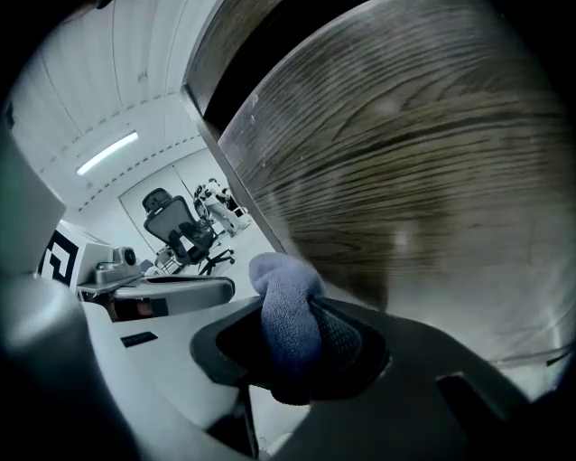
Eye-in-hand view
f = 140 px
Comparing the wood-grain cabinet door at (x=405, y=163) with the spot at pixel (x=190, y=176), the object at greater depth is the spot at pixel (x=190, y=176).
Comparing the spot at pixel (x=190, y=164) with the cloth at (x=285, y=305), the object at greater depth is the spot at pixel (x=190, y=164).
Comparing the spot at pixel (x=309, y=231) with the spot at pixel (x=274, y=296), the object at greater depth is the spot at pixel (x=309, y=231).
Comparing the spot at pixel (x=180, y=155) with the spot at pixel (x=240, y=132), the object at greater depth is the spot at pixel (x=180, y=155).
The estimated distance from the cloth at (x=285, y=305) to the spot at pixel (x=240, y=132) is 122 millimetres.
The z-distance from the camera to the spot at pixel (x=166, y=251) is 2547 millimetres.
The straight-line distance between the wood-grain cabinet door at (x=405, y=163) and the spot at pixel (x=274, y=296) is 100 millimetres.
